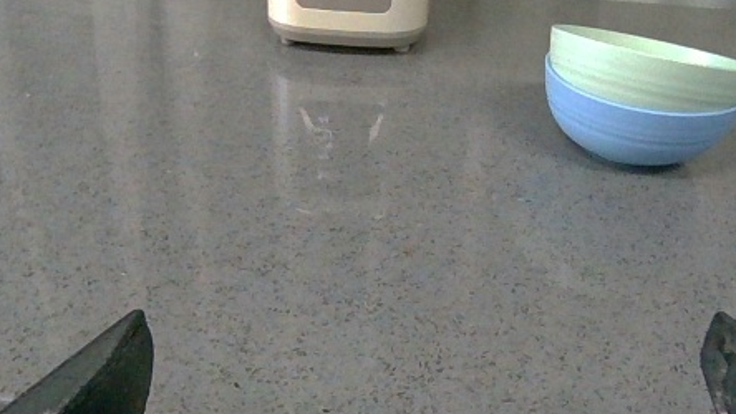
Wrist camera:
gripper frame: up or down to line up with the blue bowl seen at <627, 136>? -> Down.
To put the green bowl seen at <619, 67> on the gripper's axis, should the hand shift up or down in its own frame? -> Down.
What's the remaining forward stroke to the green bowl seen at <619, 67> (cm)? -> Approximately 29.9 centimeters.
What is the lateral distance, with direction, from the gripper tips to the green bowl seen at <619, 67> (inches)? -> 5.7 inches right.
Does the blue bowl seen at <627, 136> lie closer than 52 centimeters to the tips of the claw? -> Yes.
